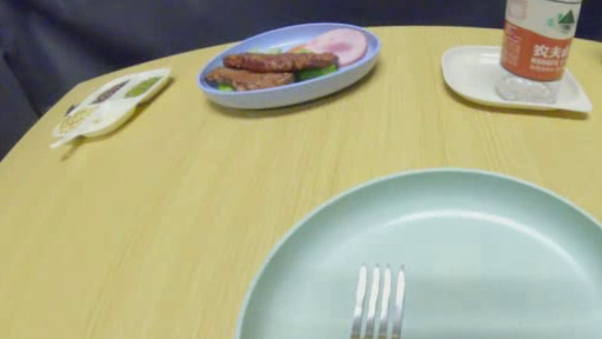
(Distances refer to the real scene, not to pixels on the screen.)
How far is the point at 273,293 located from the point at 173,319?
0.07m

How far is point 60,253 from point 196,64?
379 mm

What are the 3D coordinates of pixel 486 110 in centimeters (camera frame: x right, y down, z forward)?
(16.3, -6.9, 31.3)

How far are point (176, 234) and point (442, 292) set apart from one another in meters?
0.18

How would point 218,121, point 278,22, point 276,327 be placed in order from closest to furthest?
point 276,327 < point 218,121 < point 278,22

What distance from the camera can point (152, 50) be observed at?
0.71 meters

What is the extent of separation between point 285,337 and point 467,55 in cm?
39.2

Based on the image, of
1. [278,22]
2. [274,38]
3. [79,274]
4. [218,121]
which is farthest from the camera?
[278,22]

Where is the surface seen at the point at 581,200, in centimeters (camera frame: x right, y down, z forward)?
(18.9, 1.6, 20.7)

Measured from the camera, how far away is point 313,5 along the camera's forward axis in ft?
2.05

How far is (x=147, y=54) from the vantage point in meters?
0.72

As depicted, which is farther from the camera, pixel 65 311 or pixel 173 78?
pixel 173 78

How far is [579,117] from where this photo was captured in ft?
0.94

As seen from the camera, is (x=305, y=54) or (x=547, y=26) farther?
(x=305, y=54)

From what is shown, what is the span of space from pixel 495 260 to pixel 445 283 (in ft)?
0.11

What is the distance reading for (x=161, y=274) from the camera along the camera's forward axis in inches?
9.11

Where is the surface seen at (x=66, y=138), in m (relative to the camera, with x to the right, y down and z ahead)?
(-0.311, -0.065, 0.426)

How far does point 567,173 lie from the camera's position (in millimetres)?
231

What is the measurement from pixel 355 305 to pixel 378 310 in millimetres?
12

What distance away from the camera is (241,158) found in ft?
1.03

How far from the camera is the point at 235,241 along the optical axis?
24.1 centimetres

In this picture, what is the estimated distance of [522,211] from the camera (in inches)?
7.55

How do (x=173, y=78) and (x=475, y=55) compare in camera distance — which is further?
(x=173, y=78)
